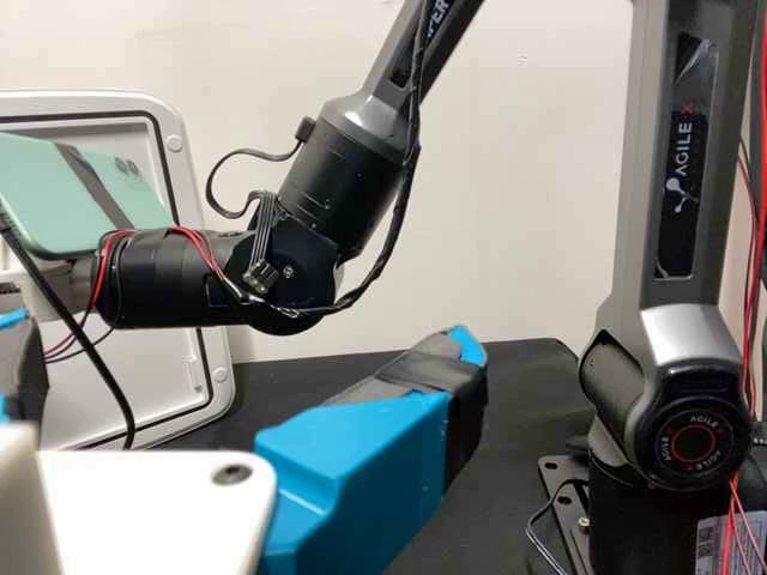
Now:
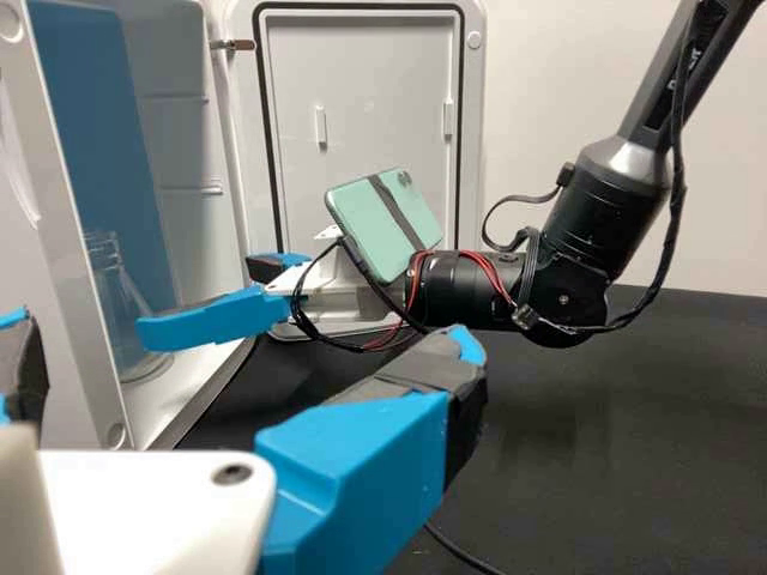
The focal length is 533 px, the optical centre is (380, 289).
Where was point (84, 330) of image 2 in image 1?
out of view
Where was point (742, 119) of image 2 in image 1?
[445, 194]
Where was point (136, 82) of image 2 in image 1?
out of view
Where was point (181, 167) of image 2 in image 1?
out of view
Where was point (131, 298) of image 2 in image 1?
out of view
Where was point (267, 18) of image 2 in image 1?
out of view
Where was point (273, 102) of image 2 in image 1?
out of view
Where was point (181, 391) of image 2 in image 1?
out of view
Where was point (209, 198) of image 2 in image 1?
out of view
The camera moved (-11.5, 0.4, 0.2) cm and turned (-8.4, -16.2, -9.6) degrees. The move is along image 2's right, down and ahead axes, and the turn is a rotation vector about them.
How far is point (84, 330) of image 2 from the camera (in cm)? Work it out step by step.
Match in image 1: out of view, so can't triangulate
Estimated depth ≈ 33.3 cm
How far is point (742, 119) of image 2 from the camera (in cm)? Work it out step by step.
Match in image 1: (445, 194)
Lens distortion: too large to triangulate
Estimated depth ≈ 63.6 cm
